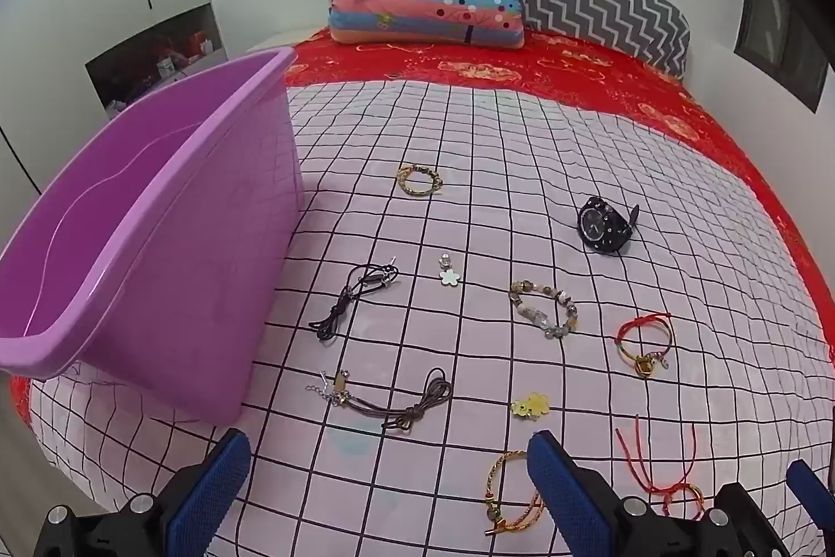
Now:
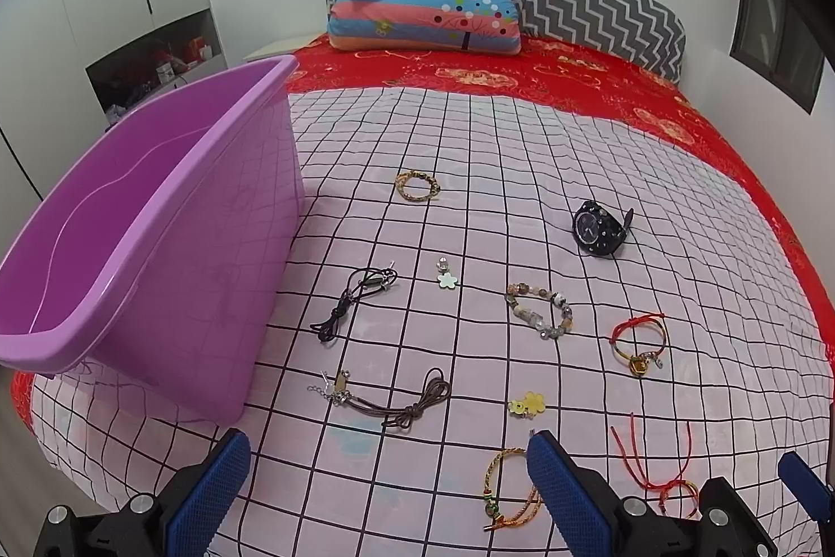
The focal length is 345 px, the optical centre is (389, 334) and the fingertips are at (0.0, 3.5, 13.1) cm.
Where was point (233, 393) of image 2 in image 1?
[230, 393]
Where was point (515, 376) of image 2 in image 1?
[519, 377]
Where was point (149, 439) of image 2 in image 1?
[146, 439]
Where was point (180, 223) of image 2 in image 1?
[169, 221]
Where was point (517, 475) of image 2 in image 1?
[520, 479]
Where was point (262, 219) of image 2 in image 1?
[260, 214]
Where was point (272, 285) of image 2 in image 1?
[270, 282]
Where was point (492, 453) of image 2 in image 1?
[494, 455]
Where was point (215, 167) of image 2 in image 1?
[208, 161]
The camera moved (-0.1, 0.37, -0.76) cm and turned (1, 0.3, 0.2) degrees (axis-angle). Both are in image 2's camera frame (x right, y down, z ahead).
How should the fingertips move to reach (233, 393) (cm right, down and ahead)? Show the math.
Same point in image 1: (230, 393)
Lens distortion: small
Corrected for the turn = (230, 393) rotated by (-1, -0.3, -0.2) degrees = (228, 400)
Parallax in y = 400 − 393 = 7 px, too small to triangulate
Estimated depth ≈ 24.8 cm
Right of the camera ≈ -12.2 cm
Down from the camera ≈ 4.6 cm
From the fingertips = (right, down, depth) − fingertips = (-12.2, 4.6, 24.8) − (0.0, 3.5, 13.1) = (-12.2, 1.1, 11.7) cm
Is that point where the fingertips would close? no
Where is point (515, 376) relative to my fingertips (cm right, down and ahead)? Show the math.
Same point in image 1: (519, 377)
Lens distortion: small
Corrected for the turn = (519, 377) rotated by (-1, -0.3, -0.2) degrees = (517, 383)
Parallax in y = 383 − 376 = 7 px, too small to triangulate
Estimated depth ≈ 27.3 cm
Right of the camera ≈ 10.5 cm
Down from the camera ≈ 3.5 cm
From the fingertips = (right, down, depth) − fingertips = (10.5, 3.5, 27.3) − (0.0, 3.5, 13.1) = (10.5, 0.0, 14.2) cm
Is that point where the fingertips would close? no
